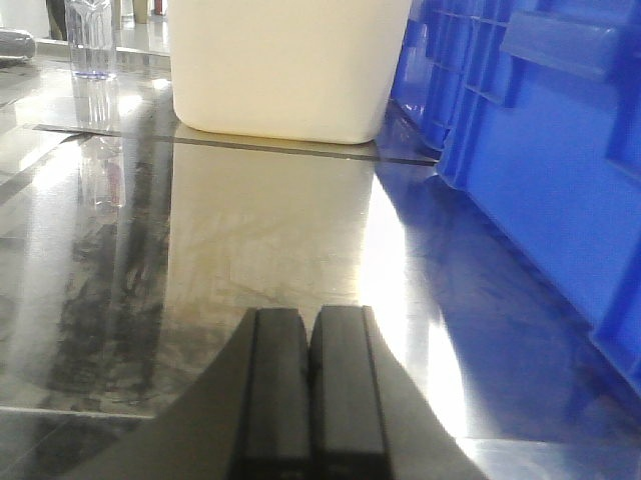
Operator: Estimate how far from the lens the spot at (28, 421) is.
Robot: 0.169 m, roughly.
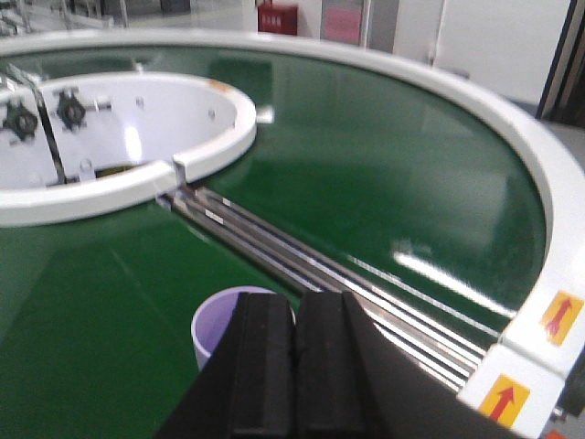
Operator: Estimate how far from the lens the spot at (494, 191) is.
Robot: 0.714 m, roughly.
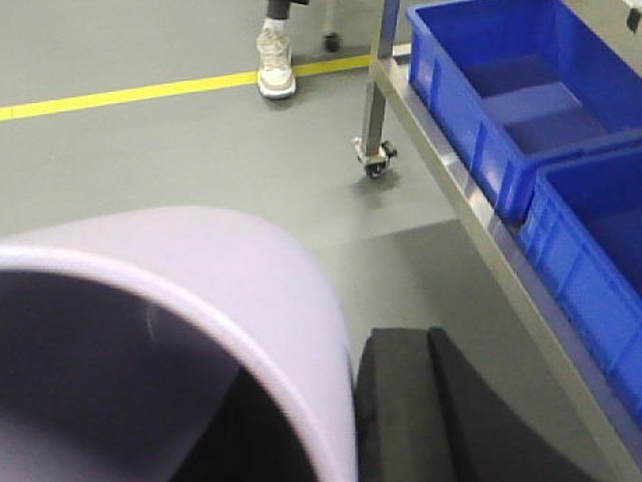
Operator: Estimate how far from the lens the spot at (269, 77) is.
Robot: 1.979 m, roughly.
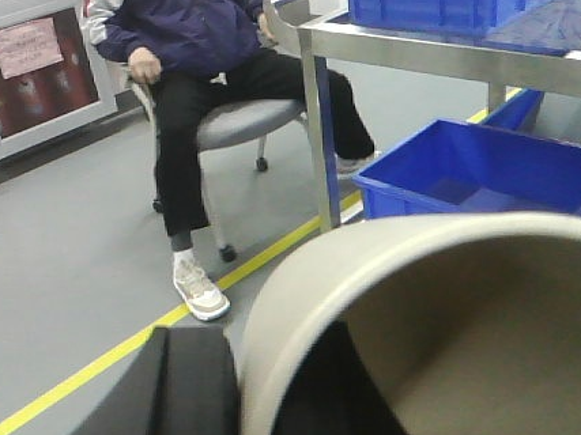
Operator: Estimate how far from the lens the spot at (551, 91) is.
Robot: 1.058 m, roughly.
